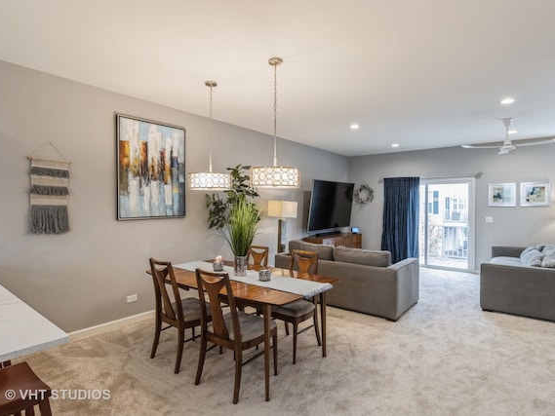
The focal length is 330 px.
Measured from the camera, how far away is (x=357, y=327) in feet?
12.2

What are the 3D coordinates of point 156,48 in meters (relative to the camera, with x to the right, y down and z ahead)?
(-0.96, -1.28, 2.63)

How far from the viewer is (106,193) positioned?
3.61 metres

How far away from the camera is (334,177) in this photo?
25.1ft

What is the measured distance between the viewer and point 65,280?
10.9ft

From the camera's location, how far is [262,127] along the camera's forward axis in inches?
206

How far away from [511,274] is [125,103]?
512 centimetres

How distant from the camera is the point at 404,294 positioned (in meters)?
4.08

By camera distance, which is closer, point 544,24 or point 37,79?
point 544,24

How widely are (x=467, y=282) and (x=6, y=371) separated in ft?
21.2

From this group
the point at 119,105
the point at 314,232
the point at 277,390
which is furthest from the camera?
the point at 314,232

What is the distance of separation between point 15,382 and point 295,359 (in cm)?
203

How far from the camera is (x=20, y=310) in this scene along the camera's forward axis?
1689 mm

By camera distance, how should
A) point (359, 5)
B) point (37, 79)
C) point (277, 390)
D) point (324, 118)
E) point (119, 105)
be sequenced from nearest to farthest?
point (359, 5) → point (277, 390) → point (37, 79) → point (119, 105) → point (324, 118)

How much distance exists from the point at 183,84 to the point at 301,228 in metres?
3.97

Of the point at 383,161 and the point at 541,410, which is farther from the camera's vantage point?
the point at 383,161

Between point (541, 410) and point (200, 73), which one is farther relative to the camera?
point (200, 73)

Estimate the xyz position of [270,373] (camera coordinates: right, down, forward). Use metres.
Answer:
(-0.06, 1.38, 2.73)

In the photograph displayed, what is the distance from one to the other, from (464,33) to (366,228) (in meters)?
5.92

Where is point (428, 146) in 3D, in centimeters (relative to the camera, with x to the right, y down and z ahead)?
(317, -129, 678)

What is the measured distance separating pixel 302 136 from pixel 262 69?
2.99 meters

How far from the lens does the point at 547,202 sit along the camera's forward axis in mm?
5778

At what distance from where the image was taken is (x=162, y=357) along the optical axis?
3.01 m
